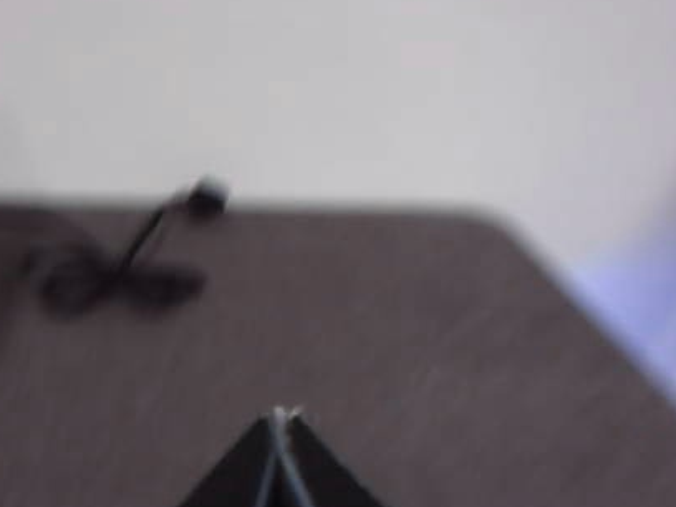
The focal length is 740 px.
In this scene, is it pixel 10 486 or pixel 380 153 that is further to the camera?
pixel 380 153

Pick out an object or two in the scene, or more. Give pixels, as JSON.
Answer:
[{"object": "coiled power cord", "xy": [111, 265]}]

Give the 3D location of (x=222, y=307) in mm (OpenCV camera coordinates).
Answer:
(-97, 45, 621)

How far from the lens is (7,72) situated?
67.4 cm

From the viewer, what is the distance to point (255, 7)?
27.41 inches

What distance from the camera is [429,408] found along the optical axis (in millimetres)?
541

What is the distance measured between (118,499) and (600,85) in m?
0.64

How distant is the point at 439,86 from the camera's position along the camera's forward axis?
2.542 ft

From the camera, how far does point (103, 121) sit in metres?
0.72

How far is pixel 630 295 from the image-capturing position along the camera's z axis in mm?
979

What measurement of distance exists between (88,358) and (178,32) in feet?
1.07

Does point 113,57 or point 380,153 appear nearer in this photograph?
point 113,57

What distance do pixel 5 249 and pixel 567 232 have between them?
24.40 inches

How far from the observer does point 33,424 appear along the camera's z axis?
0.46 m

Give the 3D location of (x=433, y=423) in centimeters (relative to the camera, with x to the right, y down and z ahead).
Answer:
(6.7, 12.0, 52.6)

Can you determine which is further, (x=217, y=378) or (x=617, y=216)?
(x=617, y=216)

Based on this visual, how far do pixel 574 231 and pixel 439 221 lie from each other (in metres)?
0.17

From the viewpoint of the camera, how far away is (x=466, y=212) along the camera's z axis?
86.0cm
